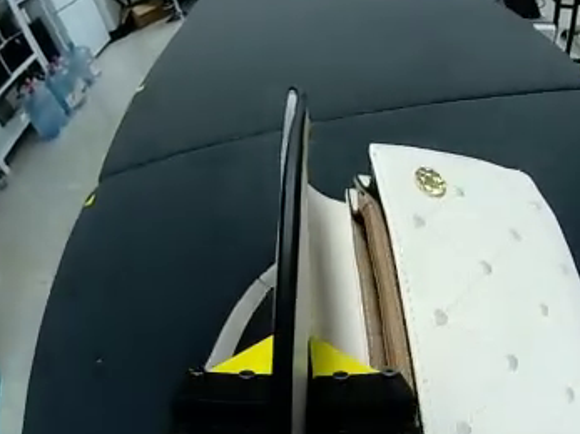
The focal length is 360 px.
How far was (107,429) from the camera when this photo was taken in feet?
0.691

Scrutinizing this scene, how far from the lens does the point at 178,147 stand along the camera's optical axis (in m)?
0.412

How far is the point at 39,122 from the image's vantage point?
2387mm

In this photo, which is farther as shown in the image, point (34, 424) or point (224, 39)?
point (224, 39)

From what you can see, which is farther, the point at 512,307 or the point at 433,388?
the point at 512,307

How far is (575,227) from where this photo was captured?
0.738ft

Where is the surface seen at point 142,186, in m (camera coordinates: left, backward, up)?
(0.169, -0.382, 0.035)

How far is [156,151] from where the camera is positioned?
1.376 feet

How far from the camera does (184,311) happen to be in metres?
0.266

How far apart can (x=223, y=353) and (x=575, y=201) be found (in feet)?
1.053

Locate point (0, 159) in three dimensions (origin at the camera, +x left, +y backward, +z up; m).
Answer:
(2.497, -2.272, 0.494)

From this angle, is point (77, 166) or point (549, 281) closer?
point (549, 281)

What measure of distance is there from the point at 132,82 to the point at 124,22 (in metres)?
2.212

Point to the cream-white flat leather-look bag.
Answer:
[495,338]

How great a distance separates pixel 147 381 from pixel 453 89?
1.416 ft

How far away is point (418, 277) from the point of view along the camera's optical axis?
0.146 metres

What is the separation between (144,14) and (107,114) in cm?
248.9

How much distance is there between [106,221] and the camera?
0.360 metres
